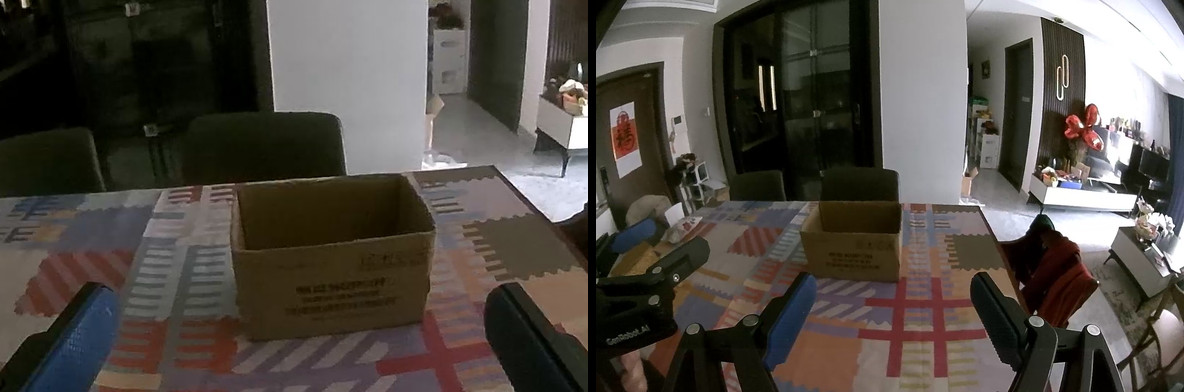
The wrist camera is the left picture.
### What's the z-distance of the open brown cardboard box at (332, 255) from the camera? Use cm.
47.1 cm

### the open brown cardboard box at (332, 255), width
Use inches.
8.8 in

